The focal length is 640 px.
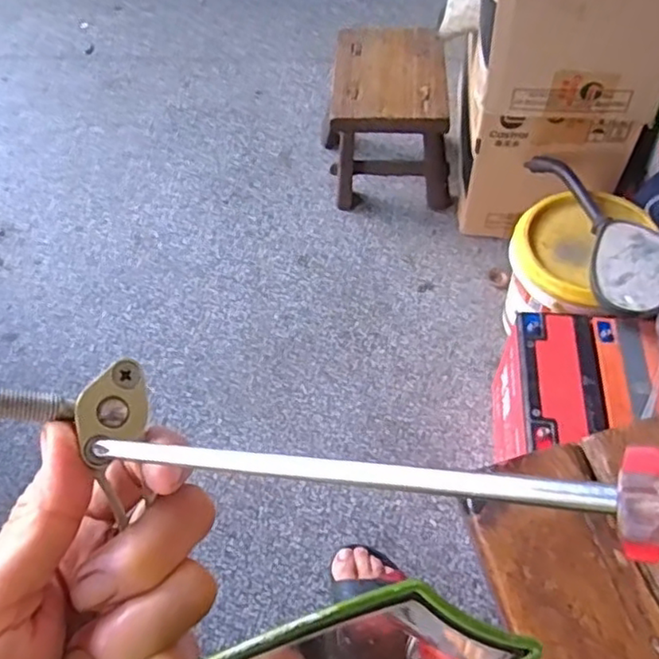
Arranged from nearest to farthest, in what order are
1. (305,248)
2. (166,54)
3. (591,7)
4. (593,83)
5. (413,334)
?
(591,7)
(593,83)
(413,334)
(305,248)
(166,54)

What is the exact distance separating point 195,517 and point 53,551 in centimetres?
4.3

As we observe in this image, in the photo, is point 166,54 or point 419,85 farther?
point 166,54

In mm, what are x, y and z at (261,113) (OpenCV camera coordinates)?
(-128, -400, 1199)

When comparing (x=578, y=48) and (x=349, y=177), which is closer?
(x=578, y=48)

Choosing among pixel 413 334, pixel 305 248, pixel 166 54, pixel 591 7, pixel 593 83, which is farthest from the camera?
pixel 166 54

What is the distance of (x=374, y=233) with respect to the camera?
3.372 feet

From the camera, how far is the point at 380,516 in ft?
2.52

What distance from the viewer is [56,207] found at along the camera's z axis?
3.566 ft

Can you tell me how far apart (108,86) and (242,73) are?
0.27 m

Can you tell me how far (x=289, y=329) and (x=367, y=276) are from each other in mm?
150

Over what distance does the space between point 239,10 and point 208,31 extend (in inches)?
3.95

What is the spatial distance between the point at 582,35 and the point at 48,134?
0.95 metres

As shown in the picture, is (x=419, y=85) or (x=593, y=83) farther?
(x=419, y=85)

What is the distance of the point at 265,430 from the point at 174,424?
0.407 ft

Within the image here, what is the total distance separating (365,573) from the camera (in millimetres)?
689

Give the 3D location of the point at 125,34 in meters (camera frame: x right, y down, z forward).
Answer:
(-0.432, -0.619, 1.354)

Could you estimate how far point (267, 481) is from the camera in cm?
79.4

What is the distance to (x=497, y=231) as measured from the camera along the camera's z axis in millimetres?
995

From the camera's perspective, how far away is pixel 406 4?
4.489 ft

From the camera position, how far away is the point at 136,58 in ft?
4.29

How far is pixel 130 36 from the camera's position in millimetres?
1350

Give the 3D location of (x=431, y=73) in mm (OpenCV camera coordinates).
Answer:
(147, -371, 949)
